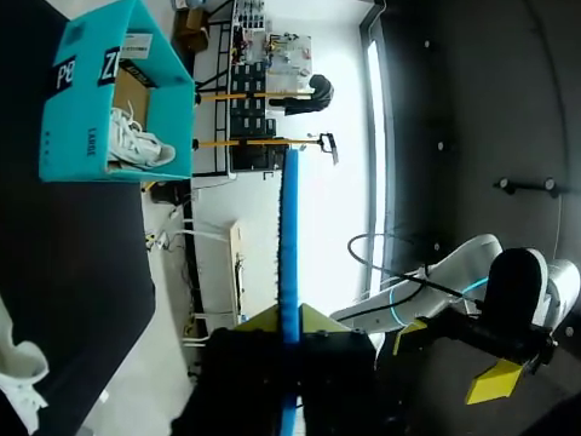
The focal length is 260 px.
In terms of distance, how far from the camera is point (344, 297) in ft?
11.708

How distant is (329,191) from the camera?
3324 mm

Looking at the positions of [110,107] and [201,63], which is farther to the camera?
[201,63]

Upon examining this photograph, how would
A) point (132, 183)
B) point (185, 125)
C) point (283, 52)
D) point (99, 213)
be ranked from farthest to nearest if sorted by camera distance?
1. point (283, 52)
2. point (185, 125)
3. point (132, 183)
4. point (99, 213)

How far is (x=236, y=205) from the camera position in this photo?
3220 mm

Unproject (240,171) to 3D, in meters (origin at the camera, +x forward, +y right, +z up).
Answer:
(2.740, -0.552, 0.513)

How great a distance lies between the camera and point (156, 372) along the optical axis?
182.0cm

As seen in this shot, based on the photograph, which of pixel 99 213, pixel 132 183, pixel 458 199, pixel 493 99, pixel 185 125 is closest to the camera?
pixel 99 213

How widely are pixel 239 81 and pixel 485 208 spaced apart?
10.196 ft

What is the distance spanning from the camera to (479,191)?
2303 millimetres

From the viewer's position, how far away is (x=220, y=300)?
346.6cm

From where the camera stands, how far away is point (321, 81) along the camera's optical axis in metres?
2.268

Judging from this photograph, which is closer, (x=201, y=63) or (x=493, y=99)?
(x=493, y=99)

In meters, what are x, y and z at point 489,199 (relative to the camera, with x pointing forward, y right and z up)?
(2.170, 2.188, 0.197)

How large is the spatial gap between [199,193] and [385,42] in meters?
3.273

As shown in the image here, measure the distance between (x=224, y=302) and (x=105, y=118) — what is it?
3573 mm

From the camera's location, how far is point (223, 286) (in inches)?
135.47

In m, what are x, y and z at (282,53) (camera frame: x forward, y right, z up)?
(2.952, -0.103, 2.227)

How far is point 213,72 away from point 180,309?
3.058m

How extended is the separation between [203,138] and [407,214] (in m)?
2.813

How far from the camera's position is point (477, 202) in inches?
92.71

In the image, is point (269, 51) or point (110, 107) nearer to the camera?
point (110, 107)

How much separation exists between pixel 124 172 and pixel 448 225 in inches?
135.75
